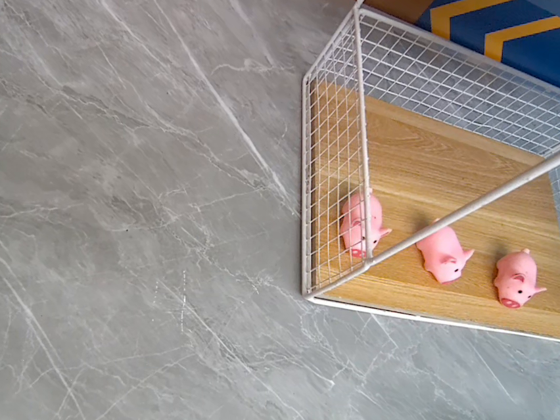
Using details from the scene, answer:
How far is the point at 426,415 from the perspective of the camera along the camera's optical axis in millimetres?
352

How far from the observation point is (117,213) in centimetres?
30.4

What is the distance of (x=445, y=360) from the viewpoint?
382mm

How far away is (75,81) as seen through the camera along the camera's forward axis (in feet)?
1.078

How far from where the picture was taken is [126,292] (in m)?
0.286

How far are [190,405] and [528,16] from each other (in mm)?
552

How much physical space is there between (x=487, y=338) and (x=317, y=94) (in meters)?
0.258

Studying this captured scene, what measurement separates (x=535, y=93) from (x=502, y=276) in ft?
0.947

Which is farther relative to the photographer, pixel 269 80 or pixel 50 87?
pixel 269 80

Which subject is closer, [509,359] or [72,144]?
[72,144]

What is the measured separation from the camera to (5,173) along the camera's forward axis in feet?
0.921

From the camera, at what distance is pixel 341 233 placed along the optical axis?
1.181 feet

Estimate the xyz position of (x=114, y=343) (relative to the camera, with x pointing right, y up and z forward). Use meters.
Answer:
(-0.109, -0.081, 0.270)

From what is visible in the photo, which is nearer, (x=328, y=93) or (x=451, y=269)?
(x=451, y=269)

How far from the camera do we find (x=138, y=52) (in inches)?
14.28

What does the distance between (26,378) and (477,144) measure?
455mm

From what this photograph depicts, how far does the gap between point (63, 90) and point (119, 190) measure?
0.081 metres

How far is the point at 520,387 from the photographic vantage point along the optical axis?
1.340 ft

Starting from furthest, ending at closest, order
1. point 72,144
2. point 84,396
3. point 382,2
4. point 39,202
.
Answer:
point 382,2 → point 72,144 → point 39,202 → point 84,396

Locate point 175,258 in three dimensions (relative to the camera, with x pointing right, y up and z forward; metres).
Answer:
(-0.076, -0.033, 0.310)

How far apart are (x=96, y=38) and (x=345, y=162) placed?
22.1 cm

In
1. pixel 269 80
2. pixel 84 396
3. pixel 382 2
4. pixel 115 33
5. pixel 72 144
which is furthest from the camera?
pixel 382 2

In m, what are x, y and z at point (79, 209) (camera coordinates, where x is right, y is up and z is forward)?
(-0.138, 0.000, 0.293)
